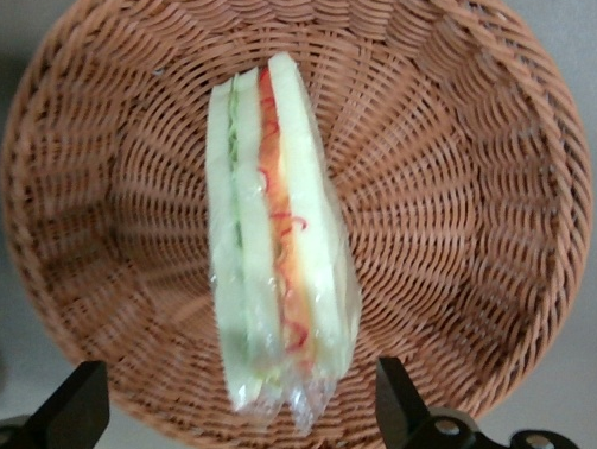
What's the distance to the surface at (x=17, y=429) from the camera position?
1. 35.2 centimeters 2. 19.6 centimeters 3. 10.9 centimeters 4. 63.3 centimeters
3
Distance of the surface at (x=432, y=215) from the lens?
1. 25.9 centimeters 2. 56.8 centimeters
1
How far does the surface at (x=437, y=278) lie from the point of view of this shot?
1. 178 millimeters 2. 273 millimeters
2
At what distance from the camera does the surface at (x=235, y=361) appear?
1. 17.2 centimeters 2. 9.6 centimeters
1
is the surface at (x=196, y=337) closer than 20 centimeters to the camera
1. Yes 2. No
2
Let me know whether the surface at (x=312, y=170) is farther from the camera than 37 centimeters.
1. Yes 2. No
2
